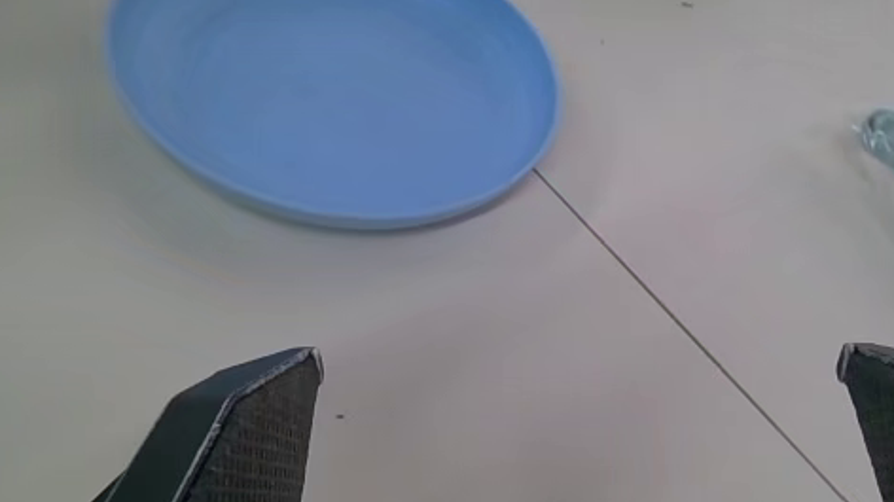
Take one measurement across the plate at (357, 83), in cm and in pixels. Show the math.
Actual size: about 20.0 cm
Edge pixels: (114, 2), (547, 146)
Apparent size = sqrt((547 - 114)^2 + (146 - 2)^2) = 456 px
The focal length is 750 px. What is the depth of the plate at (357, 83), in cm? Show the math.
Depth = focal length * actual size / apparent size = 750 * 20.0 / 456 = 32.9 cm
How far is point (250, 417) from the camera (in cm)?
7.8
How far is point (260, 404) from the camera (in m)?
0.08
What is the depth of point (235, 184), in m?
0.29
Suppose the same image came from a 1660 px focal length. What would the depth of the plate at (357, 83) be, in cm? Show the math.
Depth = focal length * actual size / apparent size = 1660 * 20.0 / 456 = 72.8 cm
